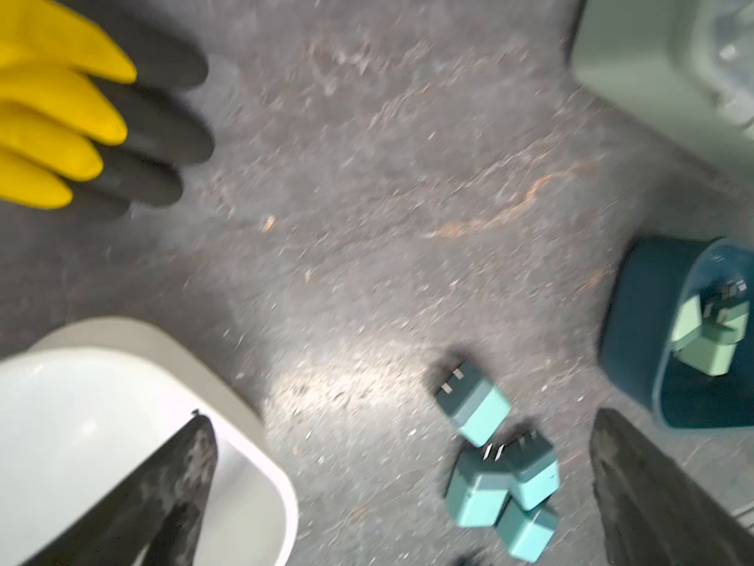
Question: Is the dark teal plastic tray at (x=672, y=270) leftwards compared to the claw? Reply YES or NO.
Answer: NO

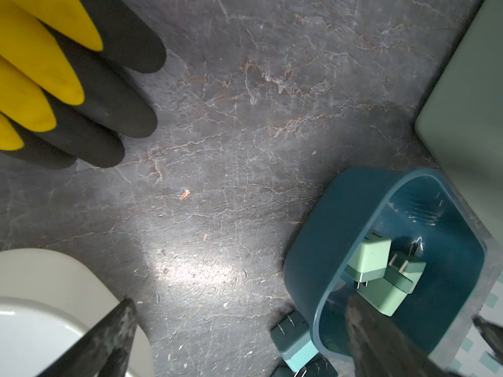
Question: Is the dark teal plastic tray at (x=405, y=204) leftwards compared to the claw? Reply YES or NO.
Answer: NO

